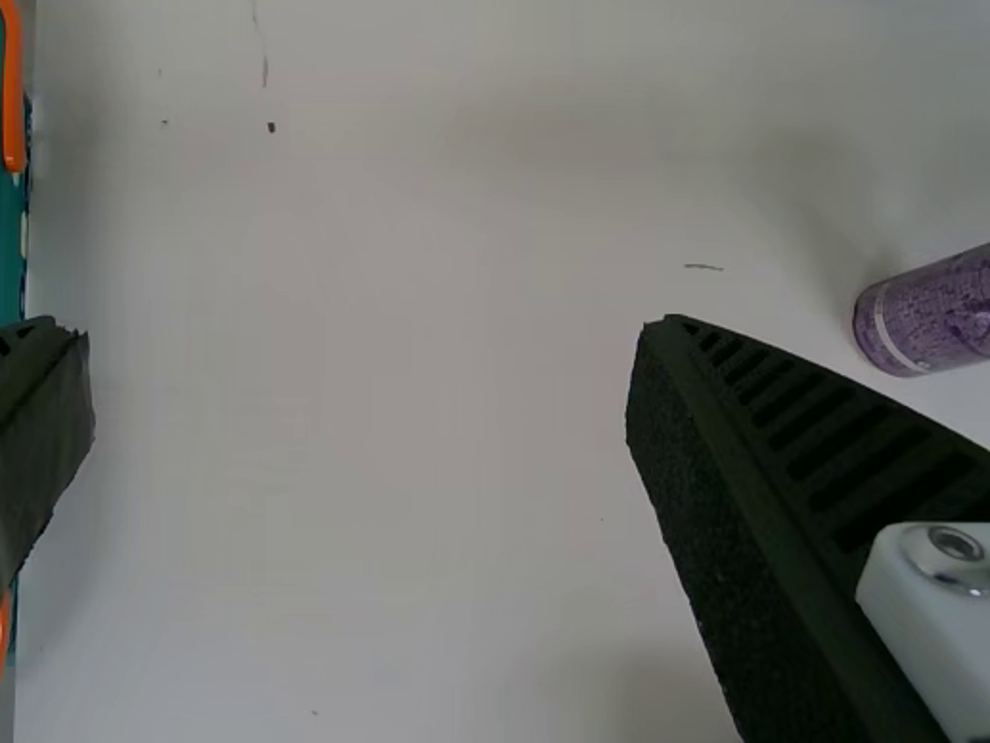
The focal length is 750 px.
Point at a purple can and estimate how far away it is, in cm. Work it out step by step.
Pixel: (956, 315)
Endpoints: (932, 263), (966, 364)
Span in pixels = √((966 - 932)² + (364 - 263)²) = 107 px
True span ≈ 5.3 cm
Depth = focal length · true span / span in pixels = 750 · 5.3 / 107 = 37.1 cm
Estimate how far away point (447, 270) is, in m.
0.41
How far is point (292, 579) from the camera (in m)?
0.36
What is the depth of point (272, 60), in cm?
42.7
